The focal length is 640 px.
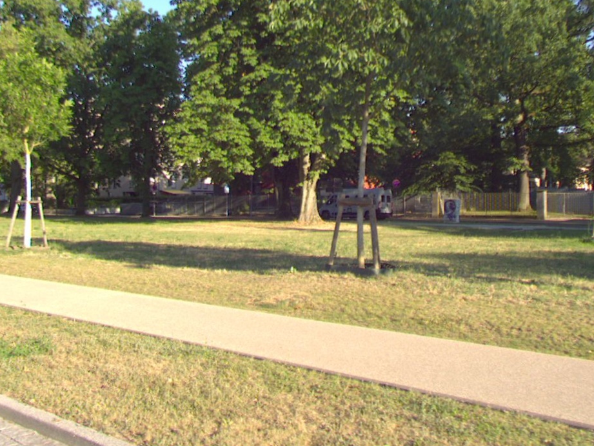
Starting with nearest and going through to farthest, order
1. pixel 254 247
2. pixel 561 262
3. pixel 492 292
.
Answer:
pixel 492 292
pixel 561 262
pixel 254 247

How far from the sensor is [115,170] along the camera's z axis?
4767 cm

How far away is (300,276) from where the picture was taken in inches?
383

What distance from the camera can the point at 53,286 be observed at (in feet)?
34.0

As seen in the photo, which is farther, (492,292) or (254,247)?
(254,247)

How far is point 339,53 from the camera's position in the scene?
916 centimetres

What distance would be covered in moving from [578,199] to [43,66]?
45.4 m

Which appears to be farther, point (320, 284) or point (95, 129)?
point (95, 129)

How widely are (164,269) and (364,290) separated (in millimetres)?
4428

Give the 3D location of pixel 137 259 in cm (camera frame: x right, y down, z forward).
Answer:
(-355, 78, 1443)

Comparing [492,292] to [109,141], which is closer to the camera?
[492,292]

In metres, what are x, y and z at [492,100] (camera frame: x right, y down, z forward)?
(15.30, -9.33, 50.11)

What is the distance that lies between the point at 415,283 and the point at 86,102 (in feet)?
166

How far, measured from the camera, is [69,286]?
10.5 m

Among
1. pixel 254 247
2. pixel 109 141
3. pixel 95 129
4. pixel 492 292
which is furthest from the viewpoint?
pixel 95 129

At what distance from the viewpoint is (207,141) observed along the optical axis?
88.9 feet

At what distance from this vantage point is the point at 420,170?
48693 millimetres

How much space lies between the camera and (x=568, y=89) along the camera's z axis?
1523 inches

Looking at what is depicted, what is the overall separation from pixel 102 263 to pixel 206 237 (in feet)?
31.7

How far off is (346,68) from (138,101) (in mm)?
38640

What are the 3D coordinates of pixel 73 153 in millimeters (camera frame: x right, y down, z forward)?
(-18734, -5642, 53804)

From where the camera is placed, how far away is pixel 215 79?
2766 centimetres

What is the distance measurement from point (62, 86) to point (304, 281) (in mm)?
10821
